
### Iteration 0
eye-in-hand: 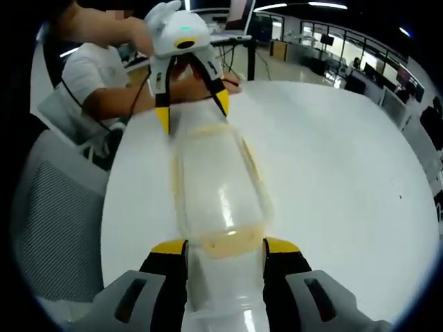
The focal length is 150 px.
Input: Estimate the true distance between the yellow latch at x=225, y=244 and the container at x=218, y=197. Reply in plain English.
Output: The distance is about 5.9 centimeters.
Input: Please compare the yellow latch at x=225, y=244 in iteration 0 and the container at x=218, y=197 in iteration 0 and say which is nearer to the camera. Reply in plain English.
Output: Should be the yellow latch.

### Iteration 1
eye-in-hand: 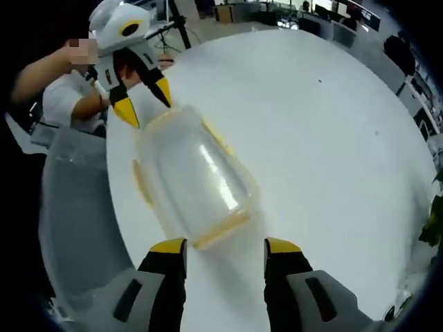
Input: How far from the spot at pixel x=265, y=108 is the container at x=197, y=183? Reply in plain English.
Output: Around 19.4 centimeters, point to point.
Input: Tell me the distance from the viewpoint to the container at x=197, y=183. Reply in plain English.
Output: 23.0 centimeters.

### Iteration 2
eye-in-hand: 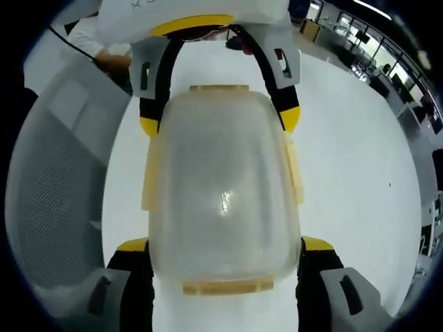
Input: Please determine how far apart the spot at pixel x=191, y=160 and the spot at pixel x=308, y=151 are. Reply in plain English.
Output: ~17.4 centimeters
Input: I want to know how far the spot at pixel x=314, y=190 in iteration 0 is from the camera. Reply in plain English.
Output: 17.9 centimeters or so.

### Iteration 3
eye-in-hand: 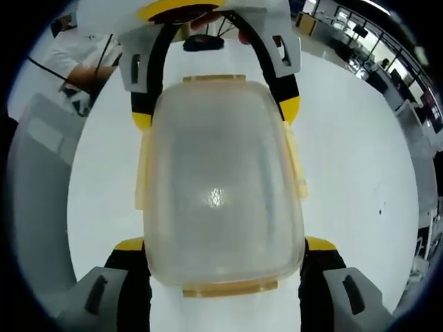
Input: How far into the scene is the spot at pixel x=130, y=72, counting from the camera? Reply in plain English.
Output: I'd say 7.4 centimeters.
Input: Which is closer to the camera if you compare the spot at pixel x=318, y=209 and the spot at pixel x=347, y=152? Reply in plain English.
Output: The spot at pixel x=318, y=209 sits closer.
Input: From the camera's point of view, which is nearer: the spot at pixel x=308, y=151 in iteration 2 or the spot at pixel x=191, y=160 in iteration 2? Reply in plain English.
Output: The spot at pixel x=191, y=160 in iteration 2 is closer.
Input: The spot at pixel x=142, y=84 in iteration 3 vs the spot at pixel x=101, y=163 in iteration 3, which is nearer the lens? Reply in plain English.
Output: The spot at pixel x=142, y=84 in iteration 3 sits closer.
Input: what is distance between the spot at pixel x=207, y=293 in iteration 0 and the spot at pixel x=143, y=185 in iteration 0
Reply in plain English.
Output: Estimated: 17.0 centimeters.
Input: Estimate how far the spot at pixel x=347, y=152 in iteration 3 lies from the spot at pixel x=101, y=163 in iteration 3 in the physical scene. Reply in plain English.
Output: approx 40.3 centimeters
